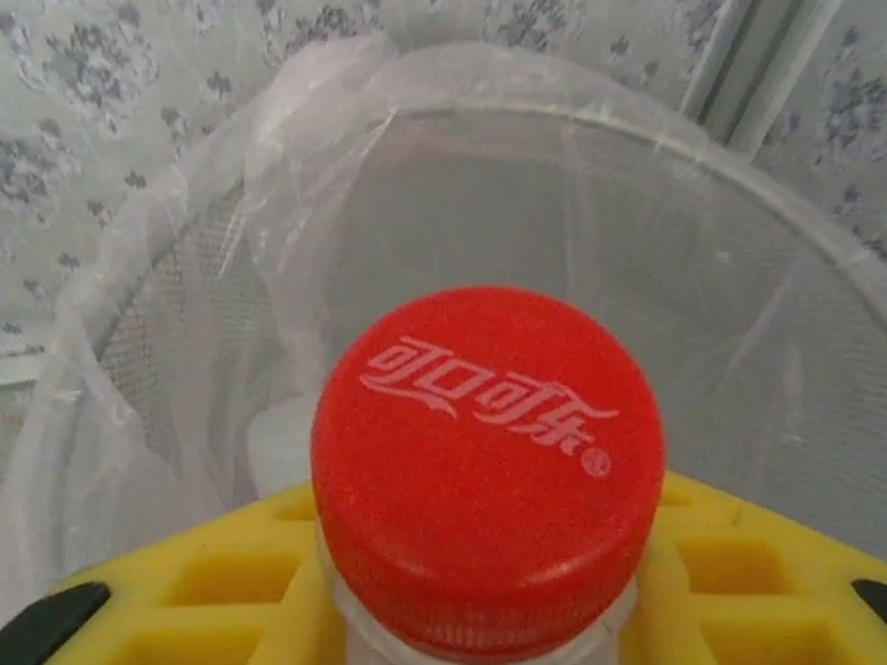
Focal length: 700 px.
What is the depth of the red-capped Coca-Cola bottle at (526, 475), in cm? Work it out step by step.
Physical size ~ 3.1 cm
Edge pixels: (312, 475), (663, 475)
Size in the image = 663 - 312 = 351 px
Distance from the camera = focal length * physical size / size in the image = 700 * 3.1 / 351 = 6.2 cm
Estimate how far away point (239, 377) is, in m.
0.258
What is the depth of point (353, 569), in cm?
5.9
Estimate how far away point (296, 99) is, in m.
0.229
